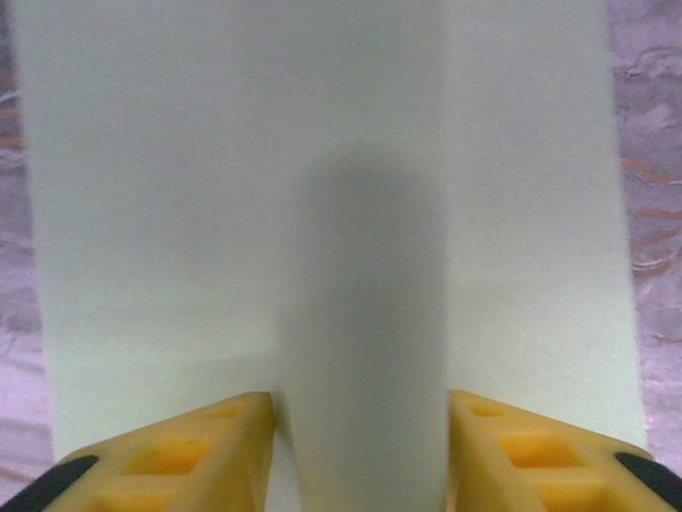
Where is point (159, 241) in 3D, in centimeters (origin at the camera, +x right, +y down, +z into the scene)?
(-4.0, -0.3, 9.0)

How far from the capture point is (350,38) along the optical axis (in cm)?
8.4

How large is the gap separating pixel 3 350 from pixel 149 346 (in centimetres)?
3.3

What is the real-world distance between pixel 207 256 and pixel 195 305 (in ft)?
0.038

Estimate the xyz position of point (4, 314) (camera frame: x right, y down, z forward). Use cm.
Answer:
(-7.6, 1.3, 9.2)

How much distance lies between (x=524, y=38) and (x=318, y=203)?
5.5 centimetres

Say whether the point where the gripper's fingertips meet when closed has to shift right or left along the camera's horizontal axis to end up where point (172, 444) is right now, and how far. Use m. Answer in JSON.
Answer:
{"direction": "left", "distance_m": 0.031}

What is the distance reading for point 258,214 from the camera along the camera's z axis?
0.090 m

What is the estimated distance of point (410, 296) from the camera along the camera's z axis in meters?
0.095

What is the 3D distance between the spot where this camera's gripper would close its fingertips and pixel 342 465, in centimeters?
1.3

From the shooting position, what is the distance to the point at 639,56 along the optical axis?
0.087m

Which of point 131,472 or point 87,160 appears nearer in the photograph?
point 131,472

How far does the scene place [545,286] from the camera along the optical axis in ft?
0.316

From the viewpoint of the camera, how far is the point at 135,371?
96mm

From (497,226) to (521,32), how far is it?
0.040 metres

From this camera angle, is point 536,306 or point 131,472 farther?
point 536,306

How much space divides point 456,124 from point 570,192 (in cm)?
3.0

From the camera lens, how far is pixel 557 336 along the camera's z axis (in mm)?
99

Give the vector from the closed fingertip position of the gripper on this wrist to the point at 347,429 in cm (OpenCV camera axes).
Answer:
(-0.1, 0.4, 0.2)

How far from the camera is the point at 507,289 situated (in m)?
0.096

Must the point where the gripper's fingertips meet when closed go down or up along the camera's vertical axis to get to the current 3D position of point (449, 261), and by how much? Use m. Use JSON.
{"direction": "up", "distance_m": 0.034}

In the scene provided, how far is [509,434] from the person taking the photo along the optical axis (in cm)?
7.0

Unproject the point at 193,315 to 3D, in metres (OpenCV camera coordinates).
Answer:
(-0.034, 0.013, 0.094)

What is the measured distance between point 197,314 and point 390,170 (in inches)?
2.09

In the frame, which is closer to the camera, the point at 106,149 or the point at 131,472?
the point at 131,472
